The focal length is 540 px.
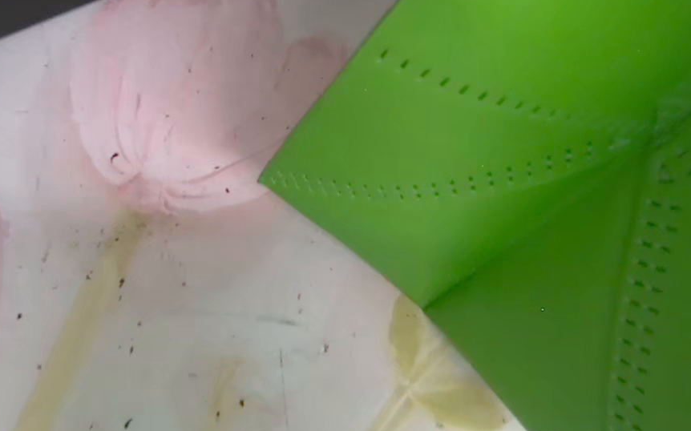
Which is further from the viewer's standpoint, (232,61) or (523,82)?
(232,61)

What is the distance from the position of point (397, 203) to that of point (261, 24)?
0.372 ft

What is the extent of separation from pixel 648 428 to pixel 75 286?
0.526 ft

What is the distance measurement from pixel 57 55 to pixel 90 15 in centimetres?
2.1

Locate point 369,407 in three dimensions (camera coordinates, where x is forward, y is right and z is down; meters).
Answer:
(0.186, 0.006, 0.058)

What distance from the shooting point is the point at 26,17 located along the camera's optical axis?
0.181 metres

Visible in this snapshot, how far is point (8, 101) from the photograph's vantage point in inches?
7.14

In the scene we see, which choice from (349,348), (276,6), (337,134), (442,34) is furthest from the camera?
(276,6)

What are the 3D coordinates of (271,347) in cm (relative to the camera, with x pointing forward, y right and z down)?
(18.3, -2.6, 4.0)

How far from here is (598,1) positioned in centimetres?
9.3

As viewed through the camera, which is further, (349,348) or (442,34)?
(349,348)

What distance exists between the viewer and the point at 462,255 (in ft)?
0.538

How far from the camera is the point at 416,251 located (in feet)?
0.533

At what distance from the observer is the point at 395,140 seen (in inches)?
4.68

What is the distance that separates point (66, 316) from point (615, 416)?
0.155 meters

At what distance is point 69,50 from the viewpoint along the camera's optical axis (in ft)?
0.630

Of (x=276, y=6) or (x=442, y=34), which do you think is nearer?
(x=442, y=34)

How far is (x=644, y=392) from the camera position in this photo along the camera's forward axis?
0.131 m

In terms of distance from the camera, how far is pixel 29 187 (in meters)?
0.176

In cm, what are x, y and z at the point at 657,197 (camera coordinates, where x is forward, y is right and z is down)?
(12.4, 6.3, -0.4)

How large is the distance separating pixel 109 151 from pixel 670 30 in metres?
0.166

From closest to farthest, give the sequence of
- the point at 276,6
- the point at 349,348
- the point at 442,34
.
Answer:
the point at 442,34 < the point at 349,348 < the point at 276,6

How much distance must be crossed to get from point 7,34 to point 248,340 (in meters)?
0.141
